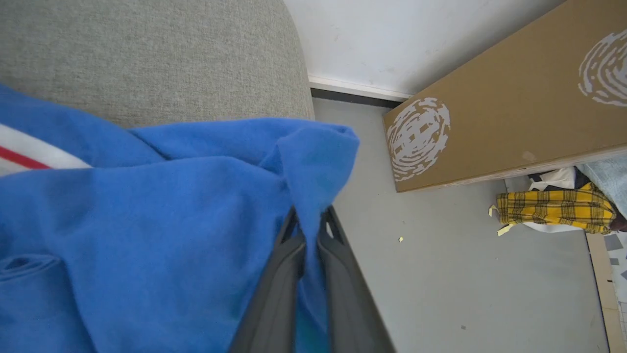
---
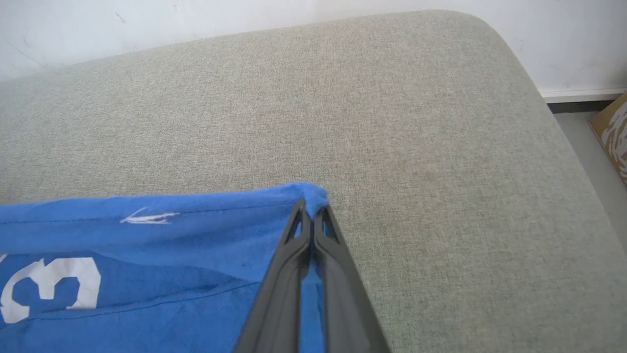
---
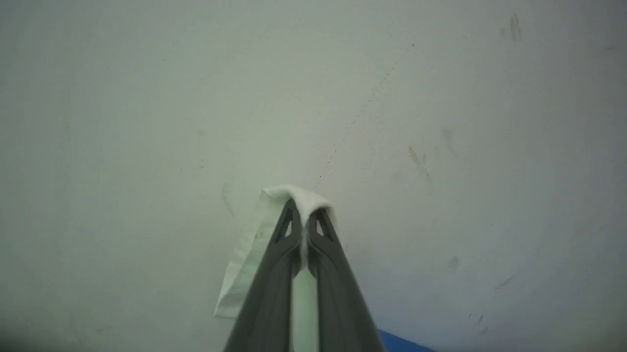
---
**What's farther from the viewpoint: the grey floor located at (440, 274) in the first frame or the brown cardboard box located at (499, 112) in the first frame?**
grey floor

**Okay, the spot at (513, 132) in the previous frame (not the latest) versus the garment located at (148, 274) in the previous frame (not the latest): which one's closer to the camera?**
garment located at (148, 274) in the previous frame (not the latest)

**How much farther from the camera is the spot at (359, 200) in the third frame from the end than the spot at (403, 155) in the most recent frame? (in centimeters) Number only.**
47.0

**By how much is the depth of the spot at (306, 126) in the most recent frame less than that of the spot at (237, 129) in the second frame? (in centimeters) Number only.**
5.7

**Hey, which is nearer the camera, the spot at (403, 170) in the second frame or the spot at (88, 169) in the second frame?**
spot at (403, 170) in the second frame

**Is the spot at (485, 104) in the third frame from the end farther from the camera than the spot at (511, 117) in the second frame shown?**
Yes

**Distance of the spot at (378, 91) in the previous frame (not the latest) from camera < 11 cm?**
No

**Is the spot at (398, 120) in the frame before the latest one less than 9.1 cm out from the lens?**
No

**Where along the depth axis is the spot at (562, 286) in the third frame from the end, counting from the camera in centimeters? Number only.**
97.7

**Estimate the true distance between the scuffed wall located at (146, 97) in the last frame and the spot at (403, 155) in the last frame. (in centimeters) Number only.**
18.2

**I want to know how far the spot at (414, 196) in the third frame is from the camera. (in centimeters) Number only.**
18.5

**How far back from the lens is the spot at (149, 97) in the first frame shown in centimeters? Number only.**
15.6

